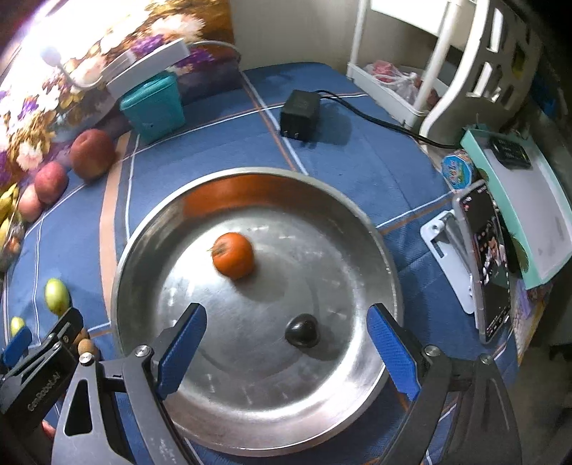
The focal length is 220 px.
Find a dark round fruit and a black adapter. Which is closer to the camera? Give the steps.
Dark round fruit: at (302, 333), depth ≈ 14.9 cm
Black adapter: at (300, 110), depth ≈ 21.1 cm
Compare the depths: 14.9 < 21.1
Closer: dark round fruit
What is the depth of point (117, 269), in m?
0.149
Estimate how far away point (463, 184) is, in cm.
22.4
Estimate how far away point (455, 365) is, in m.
0.056
